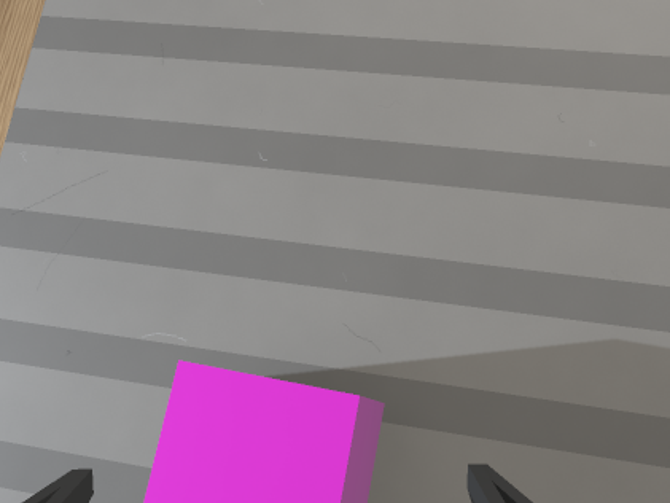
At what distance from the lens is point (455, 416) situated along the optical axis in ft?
0.85

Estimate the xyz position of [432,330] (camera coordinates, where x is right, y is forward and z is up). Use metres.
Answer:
(0.037, 0.268, -0.030)

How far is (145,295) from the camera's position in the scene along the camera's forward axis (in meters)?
0.29

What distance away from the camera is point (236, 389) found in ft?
0.63

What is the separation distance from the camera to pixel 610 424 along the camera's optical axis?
251 millimetres

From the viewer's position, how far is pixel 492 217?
275 mm

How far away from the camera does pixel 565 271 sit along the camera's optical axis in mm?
266

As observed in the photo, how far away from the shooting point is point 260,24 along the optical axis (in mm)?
310

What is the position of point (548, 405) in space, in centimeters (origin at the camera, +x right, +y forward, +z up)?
(7.7, 25.6, -5.6)

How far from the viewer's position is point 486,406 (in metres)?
0.26

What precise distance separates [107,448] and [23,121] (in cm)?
15.0

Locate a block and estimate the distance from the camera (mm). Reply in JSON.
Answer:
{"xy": [253, 495], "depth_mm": 184}
